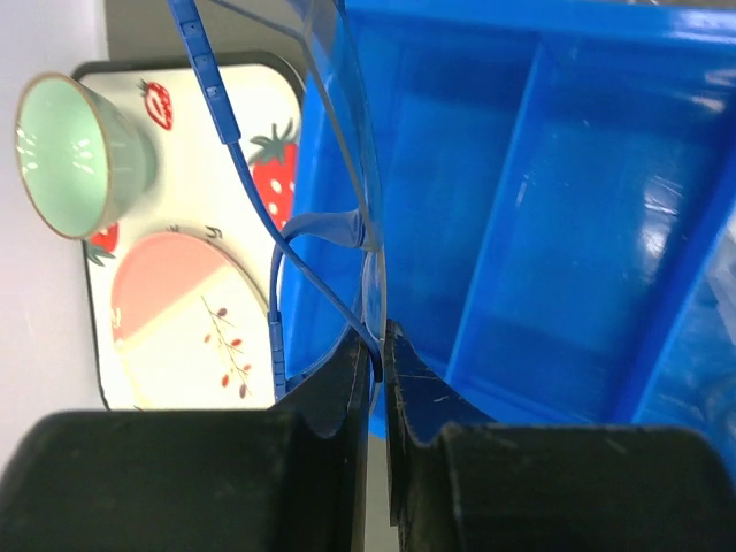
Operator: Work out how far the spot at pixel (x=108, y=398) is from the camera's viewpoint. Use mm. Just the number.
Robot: 468
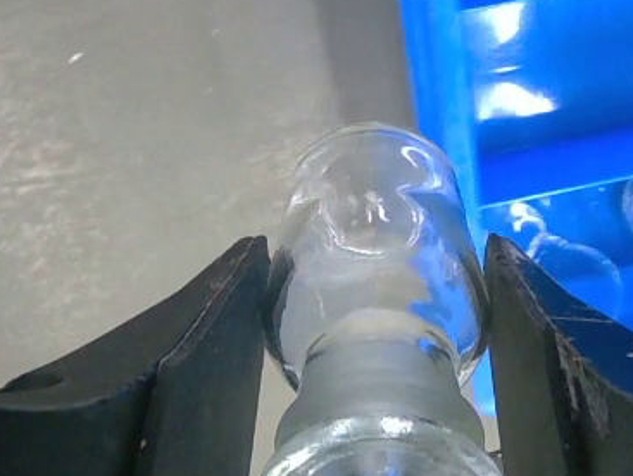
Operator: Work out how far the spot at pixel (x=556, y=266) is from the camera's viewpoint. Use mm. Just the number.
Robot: 352
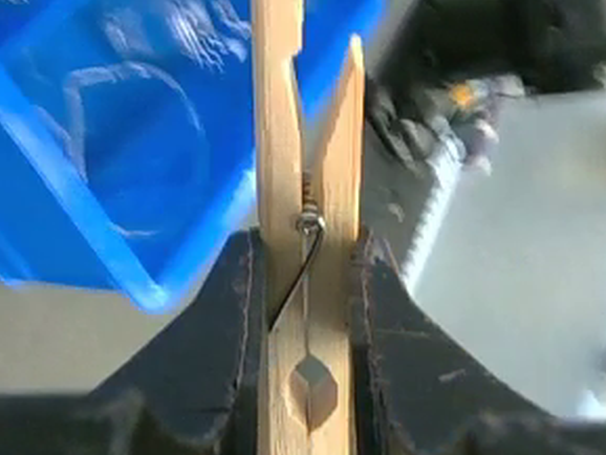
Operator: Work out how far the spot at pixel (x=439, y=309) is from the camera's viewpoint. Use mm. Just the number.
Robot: 589
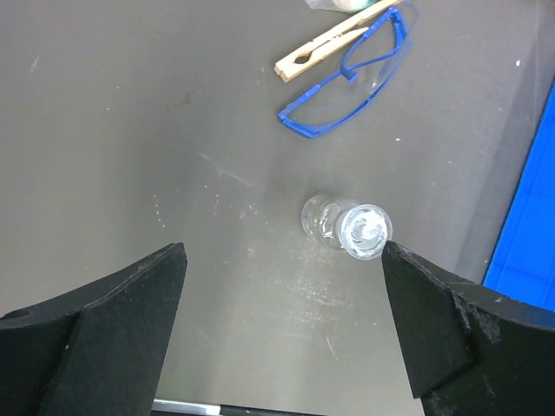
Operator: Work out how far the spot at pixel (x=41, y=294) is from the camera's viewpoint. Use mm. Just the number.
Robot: 277
